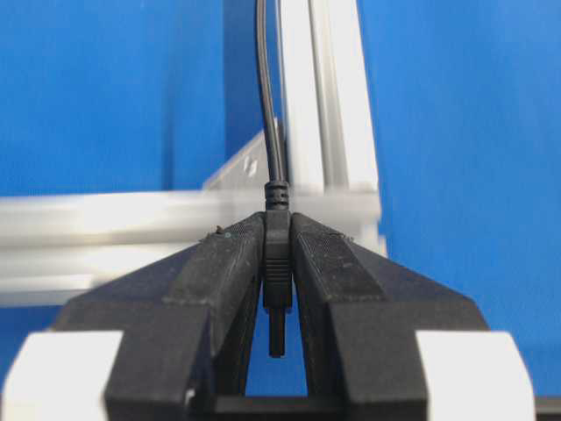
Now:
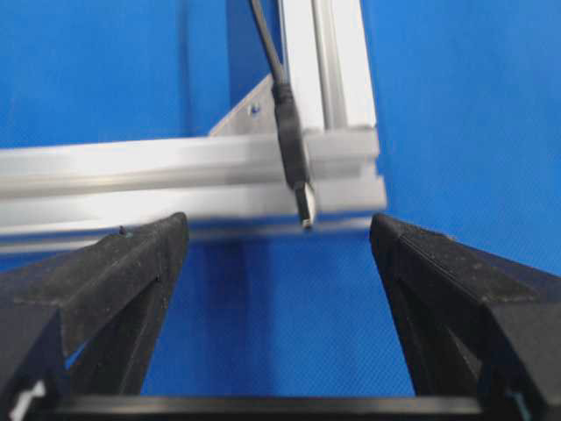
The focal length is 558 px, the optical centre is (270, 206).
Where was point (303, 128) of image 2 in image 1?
[302, 185]
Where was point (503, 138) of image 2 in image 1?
[510, 194]
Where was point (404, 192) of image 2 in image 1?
[406, 250]
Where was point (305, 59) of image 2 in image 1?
[306, 109]
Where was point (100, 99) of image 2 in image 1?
[89, 142]
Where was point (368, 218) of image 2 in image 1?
hidden
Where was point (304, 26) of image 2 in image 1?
[306, 74]
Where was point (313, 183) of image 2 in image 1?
hidden
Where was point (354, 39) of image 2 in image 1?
[358, 90]
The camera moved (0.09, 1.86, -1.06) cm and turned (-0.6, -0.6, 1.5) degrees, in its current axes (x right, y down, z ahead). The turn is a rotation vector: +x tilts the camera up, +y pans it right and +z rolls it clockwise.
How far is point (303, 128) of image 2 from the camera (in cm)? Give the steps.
Same point in image 1: (302, 185)
Lens distortion: small
With the camera's turn undone = (302, 185) rotated by (0.6, 0.6, -1.5) degrees = (307, 178)
Disparity in y = 178 − 128 = 50 px
Pixels from centre = 178 − 206 = -28 px
Depth = (focal length × move down − pixels from centre × move ahead) ÷ disparity = (558 × 1.86 − (-28) × (-1.06)) ÷ 50 = (1037.88 − 29.68) ÷ 50 = 1008.2 ÷ 50 = 20.2 cm
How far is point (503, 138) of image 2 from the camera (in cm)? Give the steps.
Same point in image 1: (510, 194)
Lens distortion: small
With the camera's turn undone = (510, 194) rotated by (0.6, 0.6, -1.5) degrees = (517, 182)
Disparity in y = 182 − 138 = 44 px
Pixels from centre = 182 − 206 = -24 px
Depth = (focal length × move down − pixels from centre × move ahead) ÷ disparity = (558 × 1.86 − (-24) × (-1.06)) ÷ 44 = (1037.88 − 25.44) ÷ 44 = 1012.44 ÷ 44 = 23.0 cm
